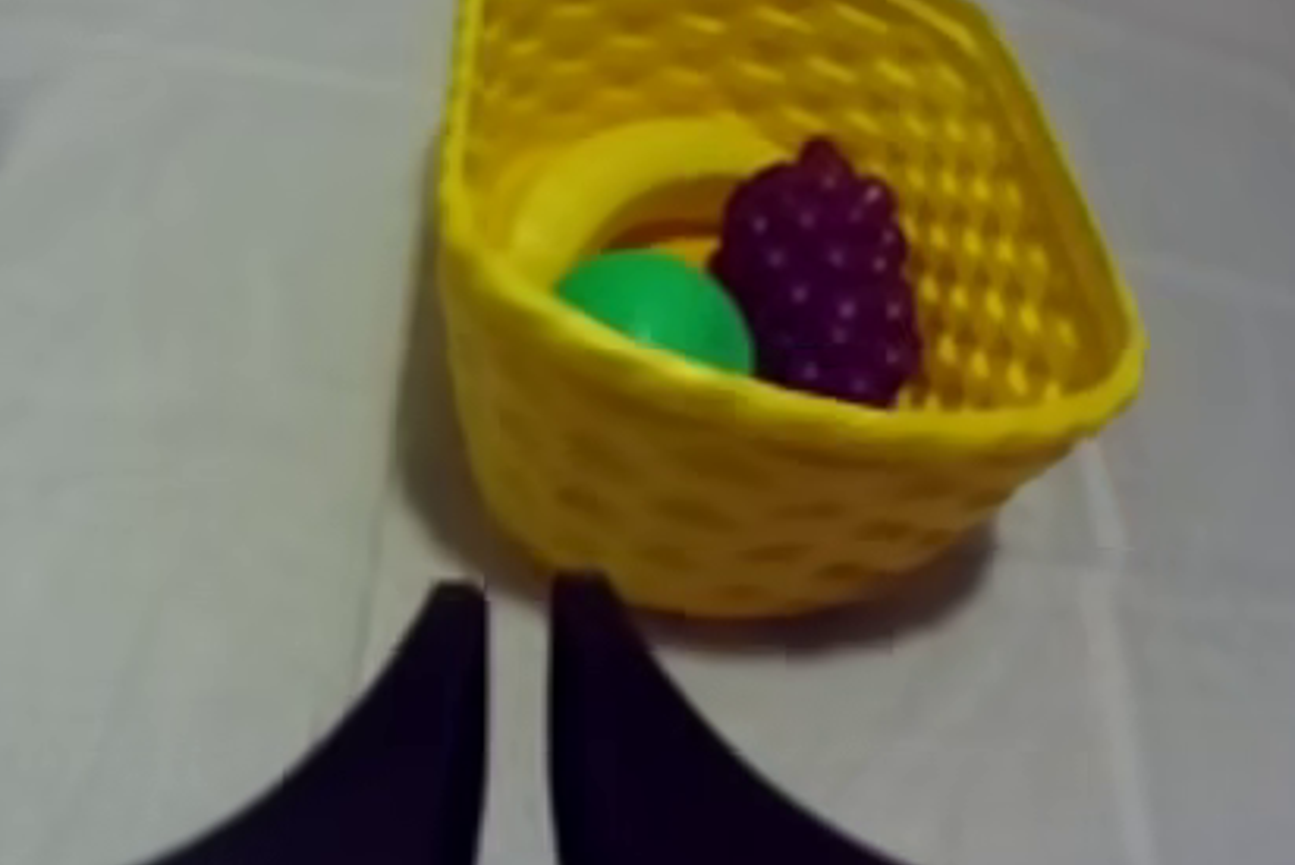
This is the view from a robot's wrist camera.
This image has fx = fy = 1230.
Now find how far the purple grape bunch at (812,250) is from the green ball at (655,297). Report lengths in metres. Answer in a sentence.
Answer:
Going straight from the green ball at (655,297) to the purple grape bunch at (812,250) covers 0.062 m.
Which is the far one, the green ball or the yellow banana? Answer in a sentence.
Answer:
Depth comparison of the green ball and the yellow banana: the farther is the yellow banana.
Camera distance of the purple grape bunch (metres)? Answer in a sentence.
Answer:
The purple grape bunch has a depth from the camera of 0.364 m.
